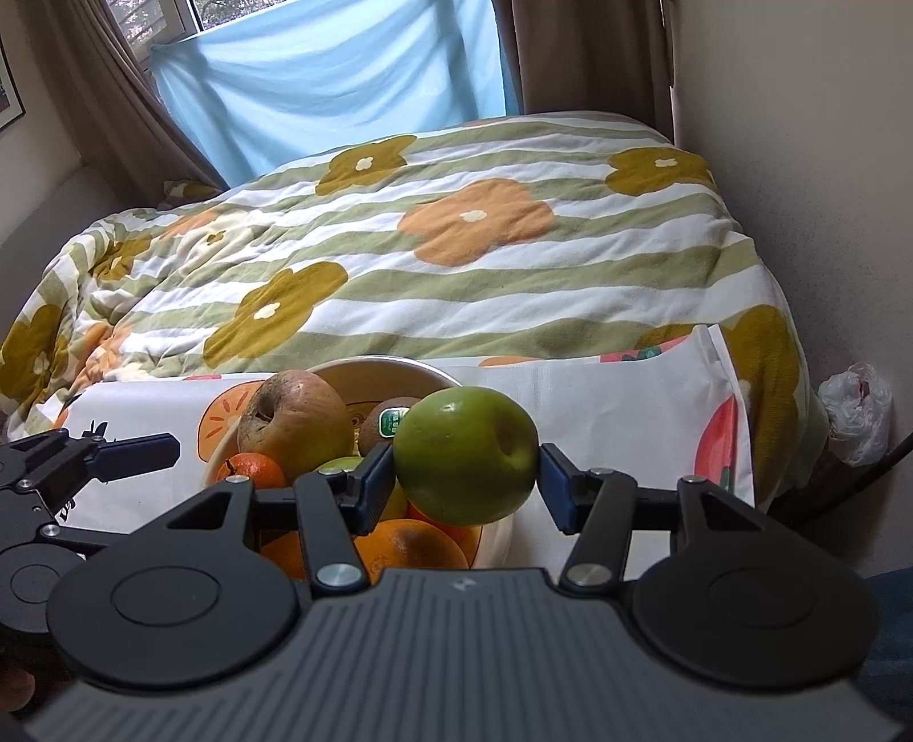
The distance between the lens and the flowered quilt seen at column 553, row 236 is 69 centimeters.
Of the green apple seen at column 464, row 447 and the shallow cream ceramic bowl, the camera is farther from the shallow cream ceramic bowl.
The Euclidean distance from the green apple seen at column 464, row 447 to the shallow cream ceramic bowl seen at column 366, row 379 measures 17 centimeters.
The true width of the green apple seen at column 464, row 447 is 4 centimeters.
